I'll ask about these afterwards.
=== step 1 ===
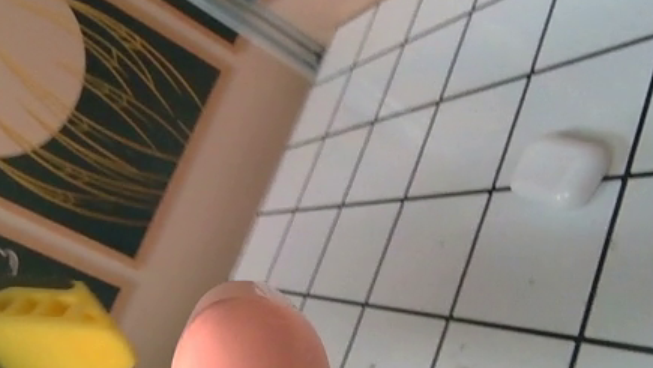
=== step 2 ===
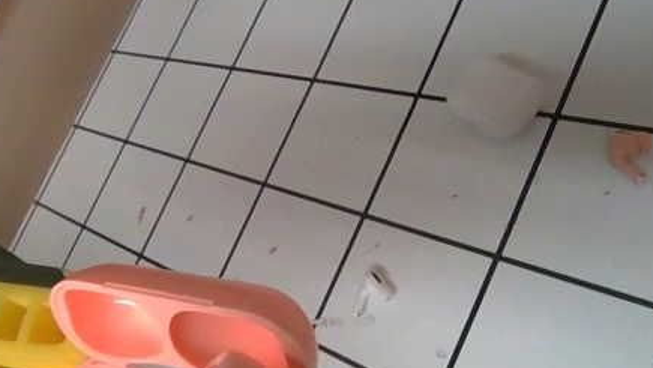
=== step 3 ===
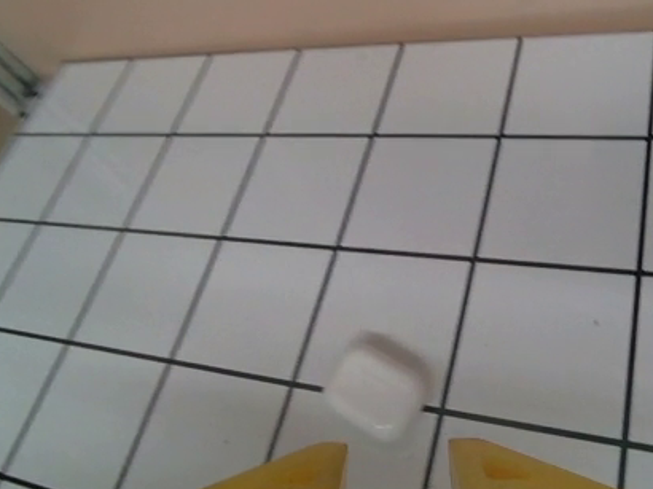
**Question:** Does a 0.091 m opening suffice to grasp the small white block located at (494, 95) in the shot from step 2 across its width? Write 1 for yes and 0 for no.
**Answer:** 1

